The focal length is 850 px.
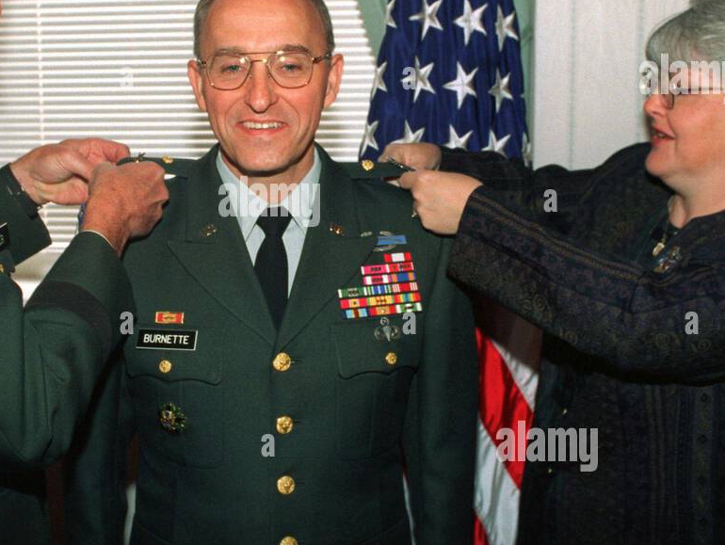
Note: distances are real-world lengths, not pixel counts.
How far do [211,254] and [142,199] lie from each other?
213 millimetres

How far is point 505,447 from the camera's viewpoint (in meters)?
3.10

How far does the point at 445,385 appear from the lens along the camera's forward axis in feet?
6.93

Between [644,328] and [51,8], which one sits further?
[51,8]

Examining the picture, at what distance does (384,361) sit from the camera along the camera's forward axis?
2.01 m

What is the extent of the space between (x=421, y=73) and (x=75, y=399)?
1.99 metres

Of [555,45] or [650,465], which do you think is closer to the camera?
[650,465]

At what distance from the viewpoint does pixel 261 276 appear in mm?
2012

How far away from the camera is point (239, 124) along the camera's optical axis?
1.90 meters

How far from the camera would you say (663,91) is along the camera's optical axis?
2.20 m

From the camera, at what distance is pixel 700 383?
7.23 feet

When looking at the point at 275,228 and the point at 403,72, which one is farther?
the point at 403,72

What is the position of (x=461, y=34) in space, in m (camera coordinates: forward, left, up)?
(3.05, -0.35, 0.85)

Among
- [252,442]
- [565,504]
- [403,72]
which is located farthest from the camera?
[403,72]

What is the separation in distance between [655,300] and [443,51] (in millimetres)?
1402

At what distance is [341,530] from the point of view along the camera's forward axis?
197 centimetres

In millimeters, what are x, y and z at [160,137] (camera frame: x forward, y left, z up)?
(3522, 858, 573)

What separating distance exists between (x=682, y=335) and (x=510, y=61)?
1.42 meters

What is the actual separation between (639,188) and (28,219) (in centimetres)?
171

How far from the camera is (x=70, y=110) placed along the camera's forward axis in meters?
3.52

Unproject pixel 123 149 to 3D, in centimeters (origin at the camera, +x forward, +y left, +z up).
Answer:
(225, 65, 34)

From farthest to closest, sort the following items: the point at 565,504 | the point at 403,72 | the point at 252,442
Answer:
the point at 403,72
the point at 565,504
the point at 252,442

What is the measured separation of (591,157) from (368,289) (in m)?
1.55
